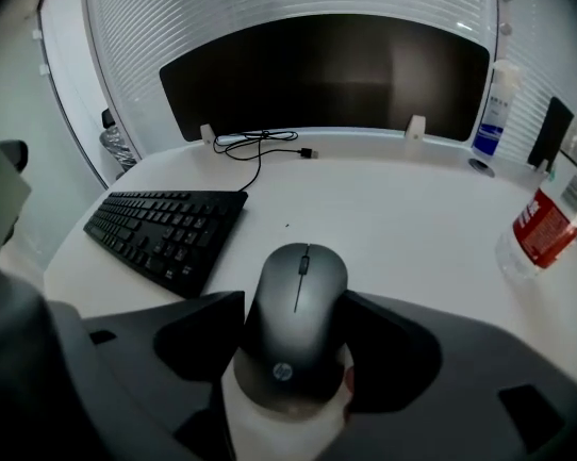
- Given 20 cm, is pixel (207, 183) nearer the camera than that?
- No.
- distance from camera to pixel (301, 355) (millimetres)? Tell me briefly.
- From the viewpoint of this photo, pixel (301, 355) is 70 mm away.
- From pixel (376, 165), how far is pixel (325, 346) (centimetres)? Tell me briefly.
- The straight-line distance between pixel (376, 165) and pixel (325, 346) is 26.8 cm.
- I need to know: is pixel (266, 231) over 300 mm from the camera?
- No.
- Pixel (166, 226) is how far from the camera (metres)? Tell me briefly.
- From the viewpoint of this photo, pixel (166, 226) is 0.173 m away.
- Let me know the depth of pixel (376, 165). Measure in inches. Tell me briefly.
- The distance between the lens and pixel (376, 165) is 9.3 in.
